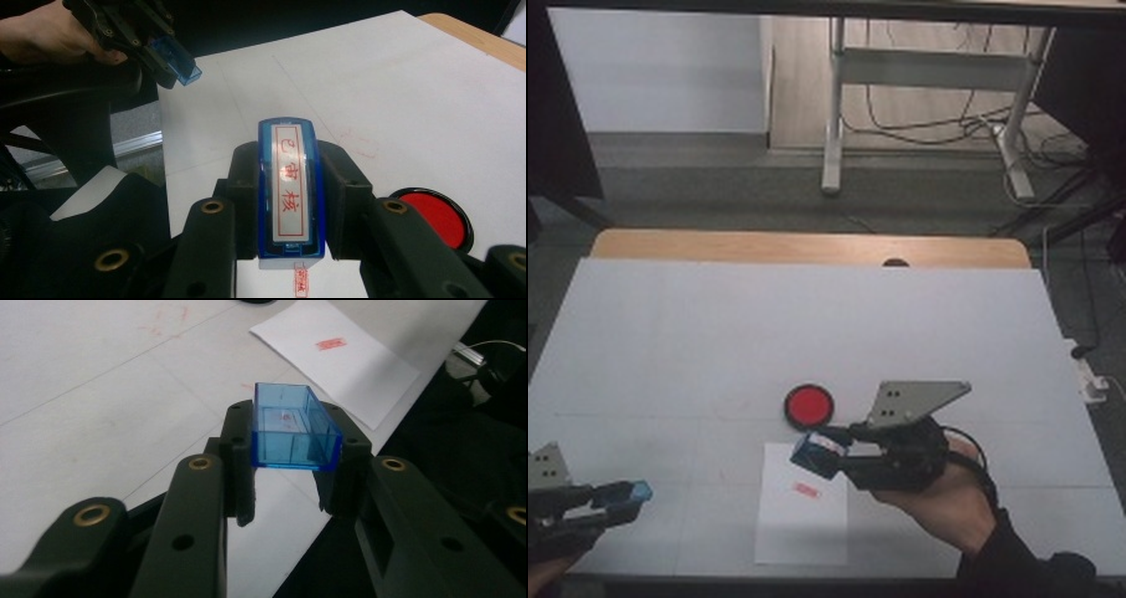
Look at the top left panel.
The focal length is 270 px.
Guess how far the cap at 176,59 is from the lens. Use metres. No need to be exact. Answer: 0.27 m
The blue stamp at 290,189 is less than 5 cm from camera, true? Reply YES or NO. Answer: NO
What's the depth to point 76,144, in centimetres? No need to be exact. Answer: 37 cm
